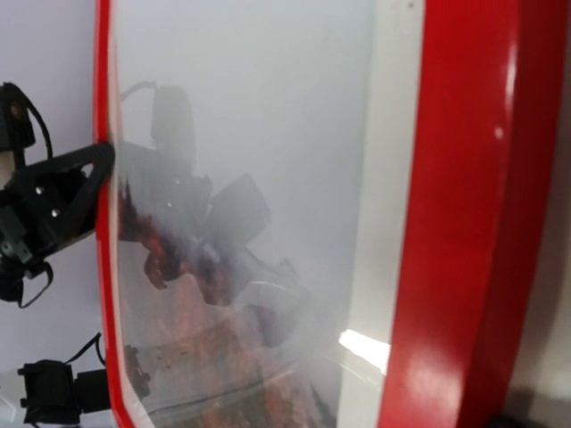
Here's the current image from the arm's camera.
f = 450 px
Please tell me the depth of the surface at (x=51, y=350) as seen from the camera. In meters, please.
about 0.796 meters

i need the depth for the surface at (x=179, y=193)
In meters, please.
about 0.226 meters

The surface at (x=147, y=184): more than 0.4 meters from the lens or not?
nope

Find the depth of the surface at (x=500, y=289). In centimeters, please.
about 8.8 centimeters

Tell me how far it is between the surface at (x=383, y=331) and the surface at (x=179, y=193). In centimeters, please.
about 13.7 centimeters

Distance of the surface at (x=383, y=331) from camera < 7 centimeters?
nope

